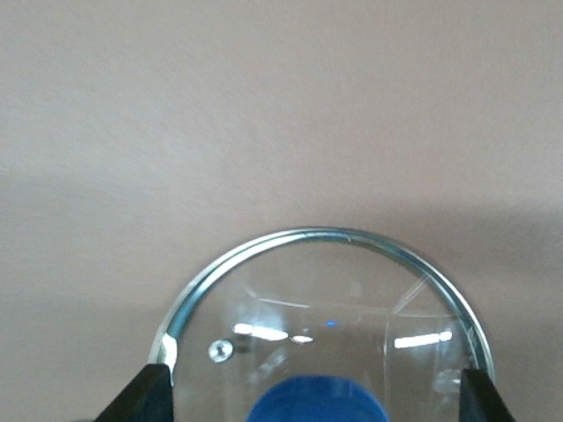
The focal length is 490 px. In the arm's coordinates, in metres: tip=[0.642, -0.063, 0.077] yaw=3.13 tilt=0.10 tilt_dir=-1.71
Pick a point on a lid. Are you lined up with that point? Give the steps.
Lid: pixel (299, 316)
Where the gripper would land: (325, 336)
Gap right in the image ≈ -0.013 m
Gap up in the image ≈ 0.011 m
Image right, in the arm's axes = (cos(yaw), sin(yaw)) = (cos(3.13), sin(3.13)) = (-1.000, 0.012)
Image up, in the arm's axes = (-sin(yaw), cos(yaw)) = (-0.012, -1.000)
Move = gap right × image right + gap up × image up = -0.013 × (-1.000, 0.012) + 0.011 × (-0.012, -1.000) = (0.013, -0.011) m
Target = tip + move = (0.642, -0.063) + (0.013, -0.011) = (0.655, -0.074) m
Distance to move = √(0.013² + (-0.011)²) = 0.017 m
Lined up (within 0.02 m)? 0.017 < 0.02, so yes
